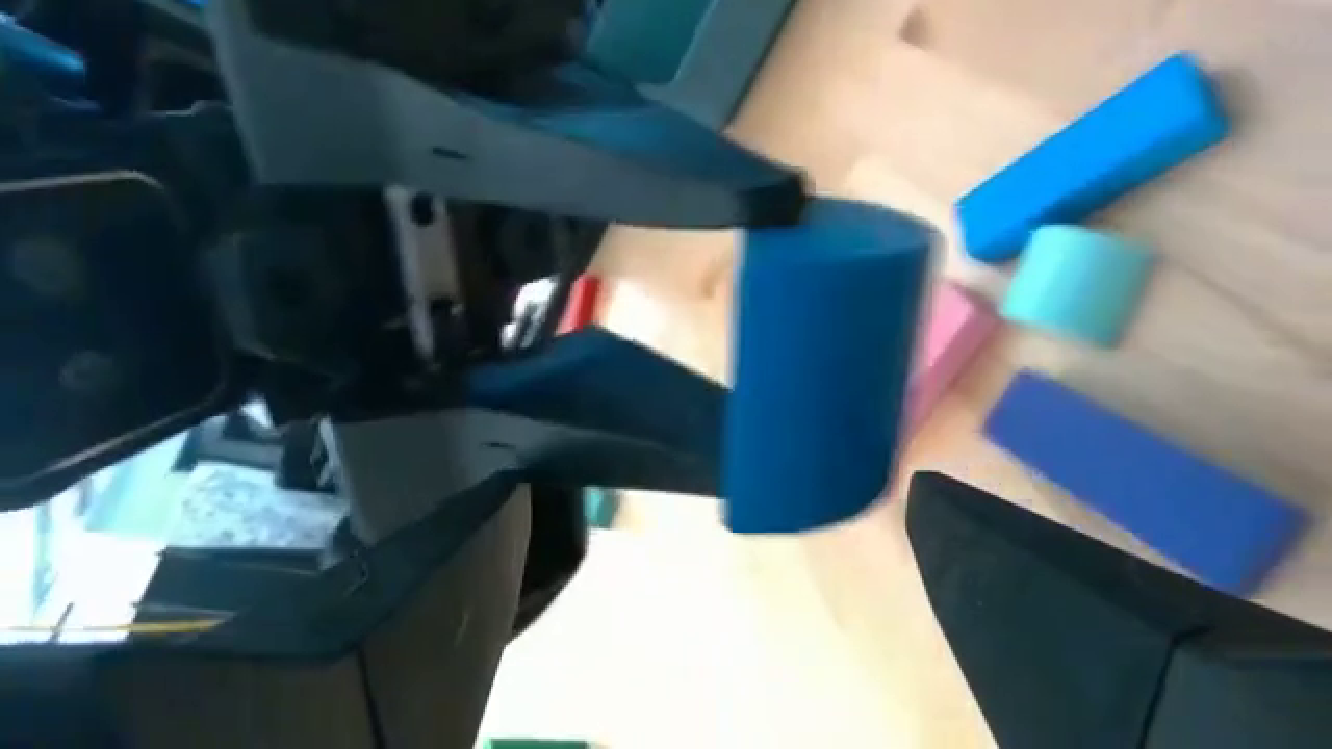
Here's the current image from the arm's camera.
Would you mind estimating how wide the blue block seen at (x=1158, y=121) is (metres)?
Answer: Roughly 0.027 m.
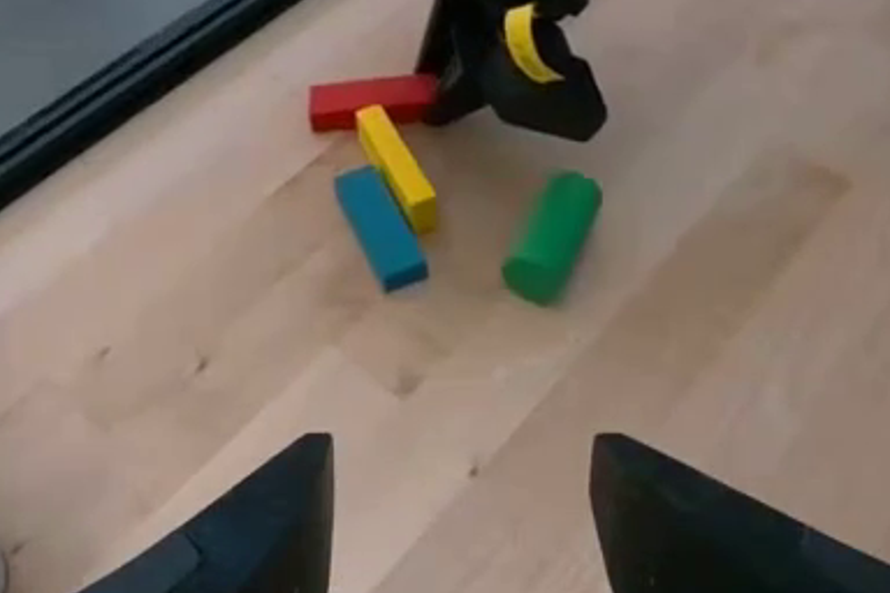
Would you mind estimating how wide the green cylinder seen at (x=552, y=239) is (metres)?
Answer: Roughly 0.028 m.
